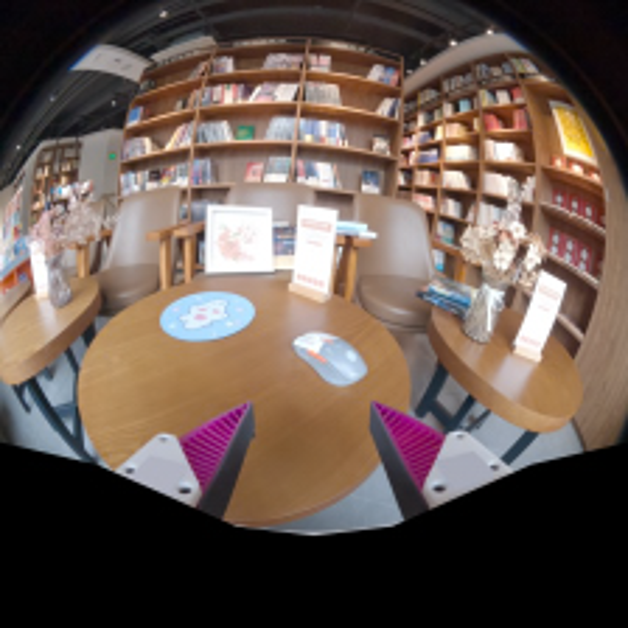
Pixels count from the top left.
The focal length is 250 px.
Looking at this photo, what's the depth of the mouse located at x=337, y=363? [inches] The camera is separated from the mouse located at x=337, y=363 by 13.6 inches.
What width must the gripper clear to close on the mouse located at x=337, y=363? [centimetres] The width across the mouse located at x=337, y=363 works out to 5.9 centimetres.
